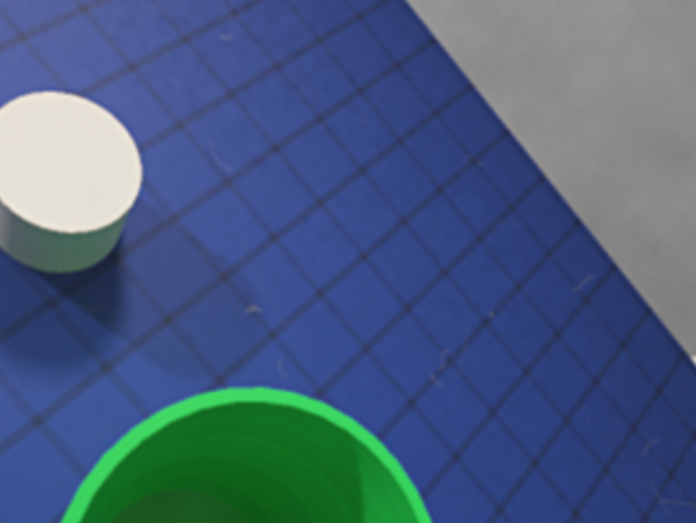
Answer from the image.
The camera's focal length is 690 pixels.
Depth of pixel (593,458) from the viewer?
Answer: Roughly 294 millimetres
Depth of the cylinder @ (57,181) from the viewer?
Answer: Roughly 196 millimetres
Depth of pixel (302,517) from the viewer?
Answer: Roughly 190 millimetres
